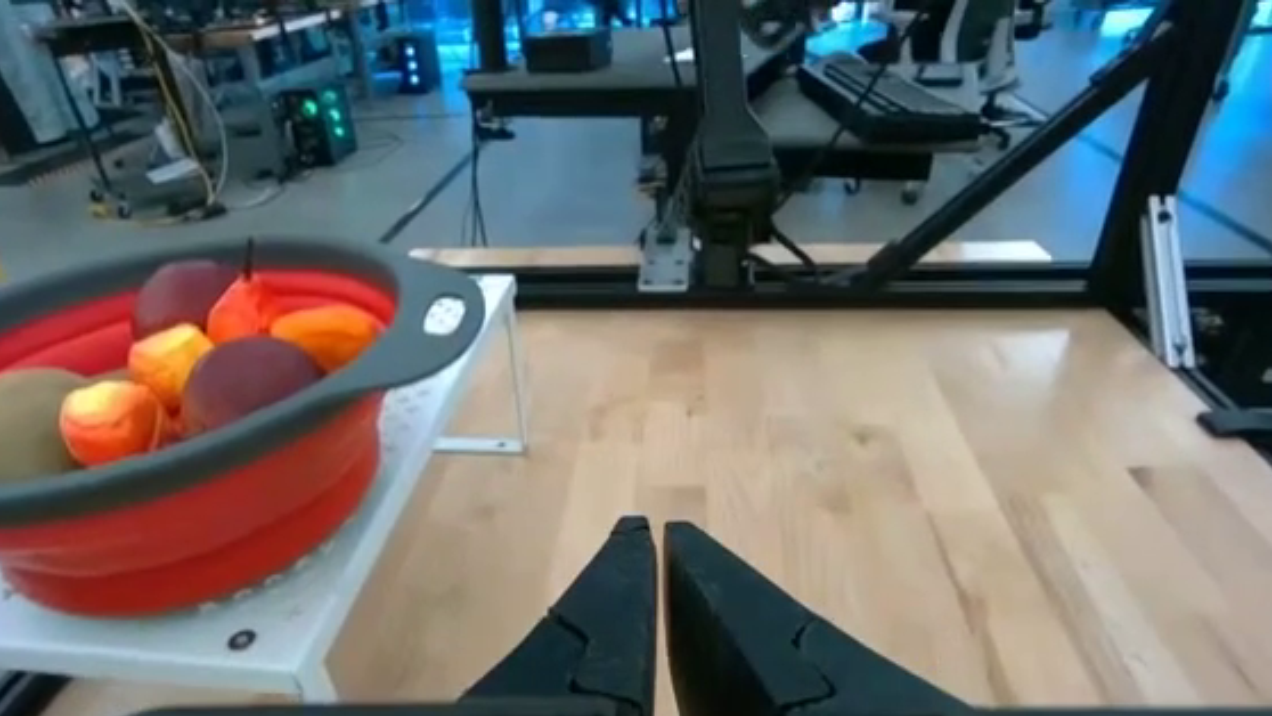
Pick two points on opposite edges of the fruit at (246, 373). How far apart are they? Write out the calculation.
True size ≈ 3.7 cm
Edges: (183, 404), (300, 348)
Apparent size = √((300 - 183)² + (404 - 348)²) = 130 px
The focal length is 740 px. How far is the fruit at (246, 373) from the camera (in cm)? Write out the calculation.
Distance = focal length × true size / apparent size = 740 × 3.7 / 130 = 21.1 cm
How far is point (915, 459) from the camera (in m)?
0.516
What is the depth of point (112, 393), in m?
0.223
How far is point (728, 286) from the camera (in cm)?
73.5
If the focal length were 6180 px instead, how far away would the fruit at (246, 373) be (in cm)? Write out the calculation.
Distance = focal length × true size / apparent size = 6180 × 3.7 / 130 = 175.9 cm
